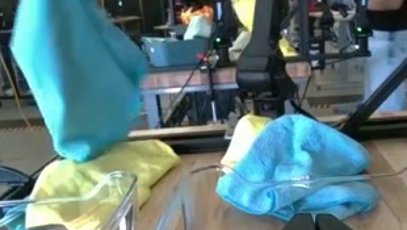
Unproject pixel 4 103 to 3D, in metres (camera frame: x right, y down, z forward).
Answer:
(-2.160, -0.108, 5.181)

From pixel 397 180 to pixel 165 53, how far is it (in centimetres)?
143.9

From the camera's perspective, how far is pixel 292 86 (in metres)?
0.737

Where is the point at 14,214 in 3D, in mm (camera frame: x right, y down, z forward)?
(-240, 130, 582)

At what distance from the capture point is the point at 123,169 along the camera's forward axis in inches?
26.02

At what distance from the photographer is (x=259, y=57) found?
0.714m

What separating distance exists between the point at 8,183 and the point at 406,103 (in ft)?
2.333

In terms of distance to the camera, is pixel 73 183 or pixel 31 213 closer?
pixel 31 213

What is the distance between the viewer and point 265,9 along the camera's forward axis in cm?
73.5

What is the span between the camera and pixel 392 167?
1.933 feet

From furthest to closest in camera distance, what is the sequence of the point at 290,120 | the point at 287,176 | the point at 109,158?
the point at 109,158 → the point at 290,120 → the point at 287,176

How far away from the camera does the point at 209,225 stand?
1.639ft

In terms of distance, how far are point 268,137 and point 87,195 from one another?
0.253 meters

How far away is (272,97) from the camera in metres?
0.721

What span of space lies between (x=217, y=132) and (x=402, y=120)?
13.87 inches

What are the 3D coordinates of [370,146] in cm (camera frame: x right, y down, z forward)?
(28.2, 5.1, 68.3)

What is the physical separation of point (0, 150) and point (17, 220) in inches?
131.93

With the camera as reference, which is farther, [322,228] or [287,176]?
[287,176]

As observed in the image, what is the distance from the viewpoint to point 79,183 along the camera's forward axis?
617mm

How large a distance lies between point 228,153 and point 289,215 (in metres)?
0.160

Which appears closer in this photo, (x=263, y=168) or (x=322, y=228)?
(x=322, y=228)

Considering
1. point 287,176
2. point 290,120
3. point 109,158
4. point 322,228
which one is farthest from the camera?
point 109,158

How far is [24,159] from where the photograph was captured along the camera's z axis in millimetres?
3348
